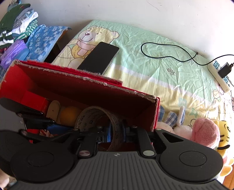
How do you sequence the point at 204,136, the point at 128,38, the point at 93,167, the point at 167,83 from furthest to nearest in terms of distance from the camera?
the point at 128,38 > the point at 167,83 > the point at 204,136 > the point at 93,167

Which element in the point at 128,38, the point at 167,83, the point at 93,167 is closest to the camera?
the point at 93,167

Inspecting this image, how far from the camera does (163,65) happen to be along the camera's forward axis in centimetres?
30.7

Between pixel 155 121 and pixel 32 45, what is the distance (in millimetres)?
531

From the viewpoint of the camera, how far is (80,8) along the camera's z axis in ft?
1.148

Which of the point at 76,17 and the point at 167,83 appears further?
the point at 76,17

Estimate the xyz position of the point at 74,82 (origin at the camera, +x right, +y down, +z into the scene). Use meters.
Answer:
(-0.062, -0.017, 0.144)

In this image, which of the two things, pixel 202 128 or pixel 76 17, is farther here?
pixel 76 17

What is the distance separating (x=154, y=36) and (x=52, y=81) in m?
0.388

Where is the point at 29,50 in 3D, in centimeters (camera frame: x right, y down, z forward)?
(-36.6, -18.0, 31.3)

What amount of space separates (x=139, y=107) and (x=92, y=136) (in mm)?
98

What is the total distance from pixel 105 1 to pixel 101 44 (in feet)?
0.686

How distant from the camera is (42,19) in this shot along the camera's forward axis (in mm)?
420

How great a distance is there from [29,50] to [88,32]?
0.870ft

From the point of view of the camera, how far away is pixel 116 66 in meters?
0.287

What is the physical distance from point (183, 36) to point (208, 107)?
288 mm

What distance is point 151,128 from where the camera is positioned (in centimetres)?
10.8

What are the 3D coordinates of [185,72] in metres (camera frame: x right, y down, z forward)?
(0.224, -0.073, 0.306)

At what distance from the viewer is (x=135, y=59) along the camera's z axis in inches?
12.05

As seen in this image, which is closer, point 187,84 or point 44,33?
point 187,84

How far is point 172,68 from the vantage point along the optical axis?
0.307 metres

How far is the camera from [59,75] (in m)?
0.137

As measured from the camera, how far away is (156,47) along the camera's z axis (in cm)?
33.9
